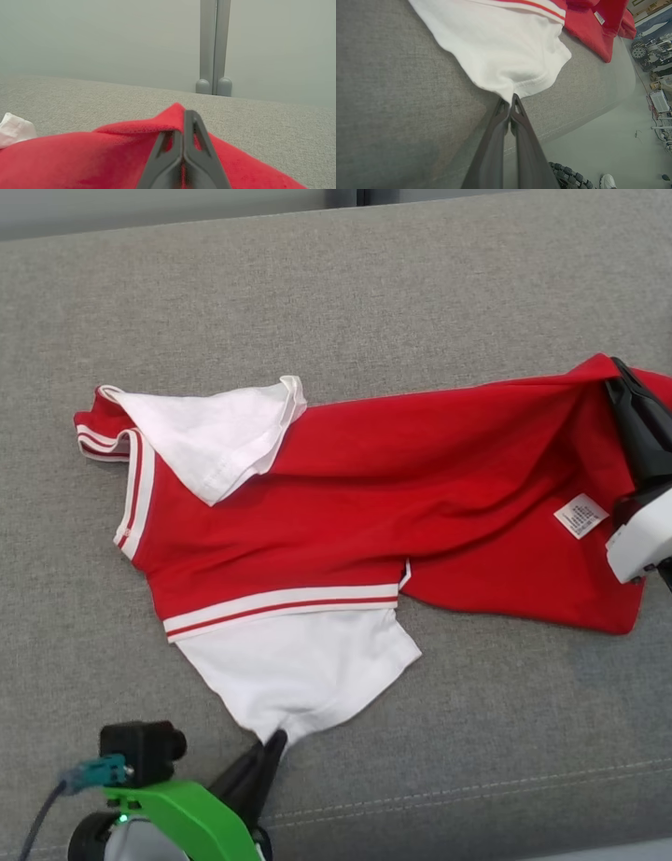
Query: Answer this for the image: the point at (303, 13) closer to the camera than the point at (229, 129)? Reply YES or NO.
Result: NO
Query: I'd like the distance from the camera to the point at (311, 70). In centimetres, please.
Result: 61.6
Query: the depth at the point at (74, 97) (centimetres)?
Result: 40.0
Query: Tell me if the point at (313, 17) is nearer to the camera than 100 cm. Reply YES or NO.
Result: YES
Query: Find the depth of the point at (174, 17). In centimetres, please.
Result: 63.9
